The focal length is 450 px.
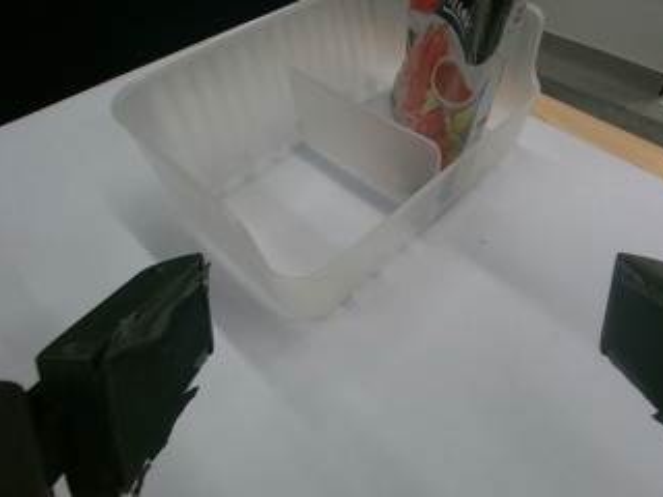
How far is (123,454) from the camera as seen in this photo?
6.5 cm

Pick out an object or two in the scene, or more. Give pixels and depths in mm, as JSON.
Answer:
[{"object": "bin", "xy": [344, 264], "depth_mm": 218}, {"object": "pouch", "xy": [448, 77], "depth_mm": 237}]

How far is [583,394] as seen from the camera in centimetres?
21.1

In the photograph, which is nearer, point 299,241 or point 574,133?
point 299,241

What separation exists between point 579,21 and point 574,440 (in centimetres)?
165.6

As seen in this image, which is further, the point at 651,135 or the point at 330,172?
the point at 651,135

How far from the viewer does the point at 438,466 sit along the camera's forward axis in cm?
20.0

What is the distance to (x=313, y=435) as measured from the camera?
21.4 cm

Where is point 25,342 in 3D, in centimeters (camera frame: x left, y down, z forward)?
(16.7, 5.2, 26.0)

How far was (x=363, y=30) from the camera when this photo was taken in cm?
34.4

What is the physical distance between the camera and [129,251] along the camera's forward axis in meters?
0.294

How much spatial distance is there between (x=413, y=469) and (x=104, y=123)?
352 millimetres

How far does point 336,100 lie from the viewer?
279 mm

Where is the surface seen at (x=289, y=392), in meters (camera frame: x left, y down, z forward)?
(0.021, 0.072, 0.229)

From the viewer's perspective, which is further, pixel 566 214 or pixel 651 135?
pixel 651 135

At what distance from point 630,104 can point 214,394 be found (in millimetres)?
1582

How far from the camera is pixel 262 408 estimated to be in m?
0.225
